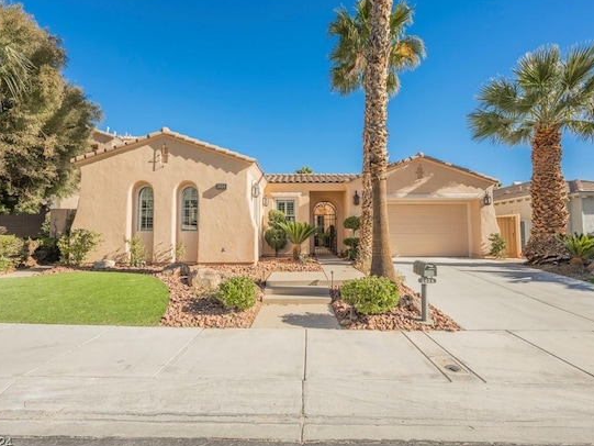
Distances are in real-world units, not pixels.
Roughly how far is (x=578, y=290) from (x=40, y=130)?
68.9 ft

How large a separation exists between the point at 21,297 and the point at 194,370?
6.58 m

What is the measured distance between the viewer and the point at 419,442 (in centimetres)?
289

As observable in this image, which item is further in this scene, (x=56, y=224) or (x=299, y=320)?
(x=56, y=224)

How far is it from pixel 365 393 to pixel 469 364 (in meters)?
1.94

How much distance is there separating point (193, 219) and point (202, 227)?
858 mm

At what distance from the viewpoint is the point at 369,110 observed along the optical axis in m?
8.37

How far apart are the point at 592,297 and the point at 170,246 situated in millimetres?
13912

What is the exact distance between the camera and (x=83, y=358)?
15.3ft

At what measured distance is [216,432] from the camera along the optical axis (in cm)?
306

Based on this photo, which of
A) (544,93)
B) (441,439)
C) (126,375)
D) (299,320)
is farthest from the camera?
(544,93)

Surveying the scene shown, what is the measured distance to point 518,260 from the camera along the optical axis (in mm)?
14111

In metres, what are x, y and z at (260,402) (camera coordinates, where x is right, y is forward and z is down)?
(-0.43, 3.50, 2.13)

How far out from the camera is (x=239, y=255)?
11.5m

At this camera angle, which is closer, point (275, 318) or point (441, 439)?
point (441, 439)

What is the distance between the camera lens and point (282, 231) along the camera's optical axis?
13.5 m

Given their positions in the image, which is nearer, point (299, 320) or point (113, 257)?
point (299, 320)

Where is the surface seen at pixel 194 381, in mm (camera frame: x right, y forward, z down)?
(-1365, 3959, 2125)

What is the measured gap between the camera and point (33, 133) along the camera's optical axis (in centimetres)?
1261

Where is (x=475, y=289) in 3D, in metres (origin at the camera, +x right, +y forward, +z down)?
(5.39, 8.72, 2.00)

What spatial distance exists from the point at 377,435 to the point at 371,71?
858 cm

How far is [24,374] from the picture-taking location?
418cm

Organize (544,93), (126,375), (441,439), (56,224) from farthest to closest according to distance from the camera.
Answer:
(56,224) > (544,93) > (126,375) > (441,439)
